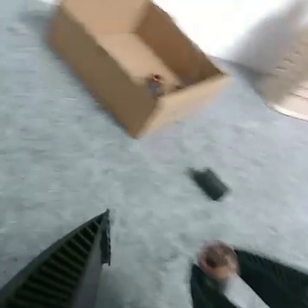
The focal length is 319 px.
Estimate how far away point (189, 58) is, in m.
0.42
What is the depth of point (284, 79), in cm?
50.3
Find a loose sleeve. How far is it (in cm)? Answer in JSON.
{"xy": [209, 183], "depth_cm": 31.5}
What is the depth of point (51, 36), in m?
0.35
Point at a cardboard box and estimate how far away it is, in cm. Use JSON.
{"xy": [102, 72], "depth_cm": 31.9}
